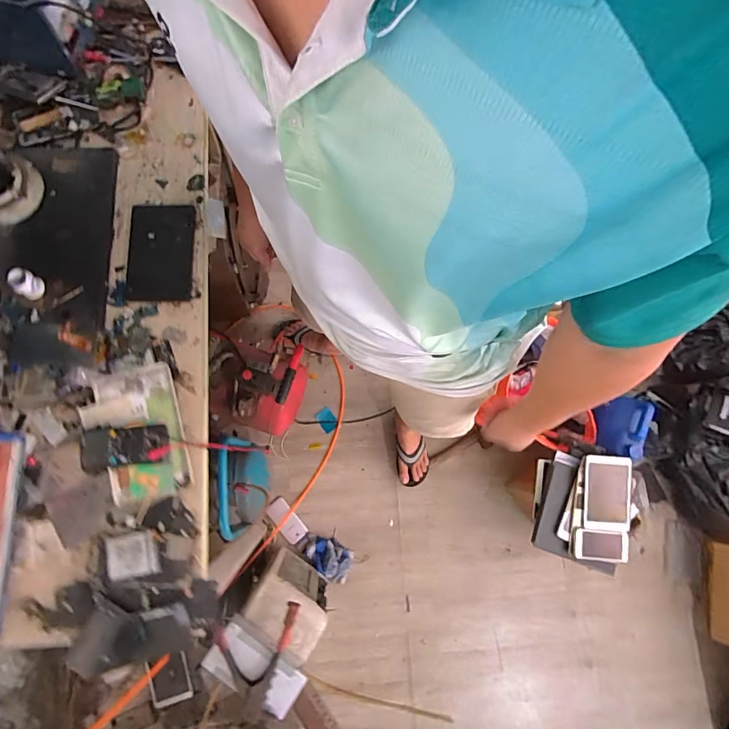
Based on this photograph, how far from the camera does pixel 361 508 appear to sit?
1.37 metres

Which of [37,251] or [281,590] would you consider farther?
[281,590]

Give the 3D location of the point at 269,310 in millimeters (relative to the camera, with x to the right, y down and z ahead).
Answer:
(-340, -187, 1455)

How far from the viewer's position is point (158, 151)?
76.0 cm

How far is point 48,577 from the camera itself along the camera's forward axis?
0.60m

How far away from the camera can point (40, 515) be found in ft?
2.00

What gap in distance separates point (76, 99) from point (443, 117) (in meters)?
0.88

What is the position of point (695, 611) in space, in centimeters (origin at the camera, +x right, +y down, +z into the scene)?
(101.8, 77.0, 134.1)

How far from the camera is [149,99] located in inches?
30.39

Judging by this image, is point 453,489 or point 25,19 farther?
point 453,489

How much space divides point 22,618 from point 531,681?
54.79 inches

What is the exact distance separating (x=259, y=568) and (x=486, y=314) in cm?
126.0

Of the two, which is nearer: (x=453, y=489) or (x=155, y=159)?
(x=155, y=159)

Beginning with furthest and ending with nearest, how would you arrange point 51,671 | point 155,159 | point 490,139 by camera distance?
point 51,671, point 155,159, point 490,139

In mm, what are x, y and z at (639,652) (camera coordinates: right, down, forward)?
(830, 881, 1303)

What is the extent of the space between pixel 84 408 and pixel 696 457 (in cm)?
162.8

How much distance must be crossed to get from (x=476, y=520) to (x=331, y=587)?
0.52m

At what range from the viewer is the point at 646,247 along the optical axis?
0.599 ft

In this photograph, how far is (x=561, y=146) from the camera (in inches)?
6.47

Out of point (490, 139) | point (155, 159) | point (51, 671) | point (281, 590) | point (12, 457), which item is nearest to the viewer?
point (490, 139)

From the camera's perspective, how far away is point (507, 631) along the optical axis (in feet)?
4.38

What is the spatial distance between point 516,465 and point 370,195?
1205 mm

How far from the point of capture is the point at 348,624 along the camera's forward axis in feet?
4.25
